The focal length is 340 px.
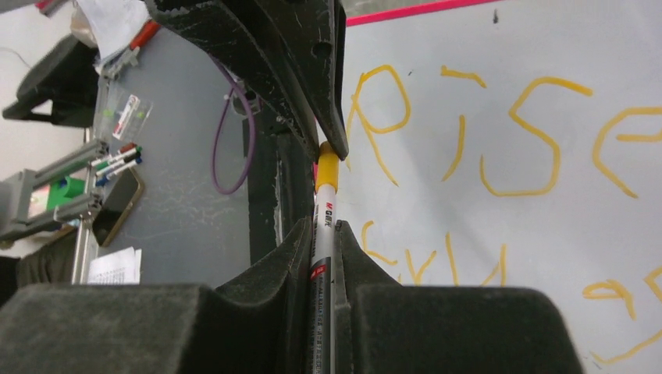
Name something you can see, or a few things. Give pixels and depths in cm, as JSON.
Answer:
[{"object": "white barrel", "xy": [323, 234], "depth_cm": 13.9}]

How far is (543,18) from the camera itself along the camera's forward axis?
0.197 meters

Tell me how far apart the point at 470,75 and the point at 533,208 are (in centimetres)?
9.9

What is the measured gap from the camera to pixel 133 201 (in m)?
0.619

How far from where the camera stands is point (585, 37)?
0.190 metres

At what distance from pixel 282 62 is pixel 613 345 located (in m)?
0.274

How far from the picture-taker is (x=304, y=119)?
0.164 m

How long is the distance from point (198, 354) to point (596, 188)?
9.53 inches

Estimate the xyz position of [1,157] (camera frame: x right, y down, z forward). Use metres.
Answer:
(-1.571, -0.130, 1.572)

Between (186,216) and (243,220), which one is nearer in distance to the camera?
(243,220)

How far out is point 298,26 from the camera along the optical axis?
112mm

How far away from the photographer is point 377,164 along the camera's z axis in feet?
0.892

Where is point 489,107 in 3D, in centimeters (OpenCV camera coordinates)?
(10.1, -5.1, 22.3)

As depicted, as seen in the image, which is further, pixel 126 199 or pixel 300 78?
pixel 126 199

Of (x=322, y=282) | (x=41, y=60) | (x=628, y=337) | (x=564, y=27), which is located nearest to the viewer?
(x=322, y=282)

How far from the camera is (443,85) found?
0.233 metres

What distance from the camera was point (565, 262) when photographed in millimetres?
225

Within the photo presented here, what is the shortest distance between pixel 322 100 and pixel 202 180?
1.487ft
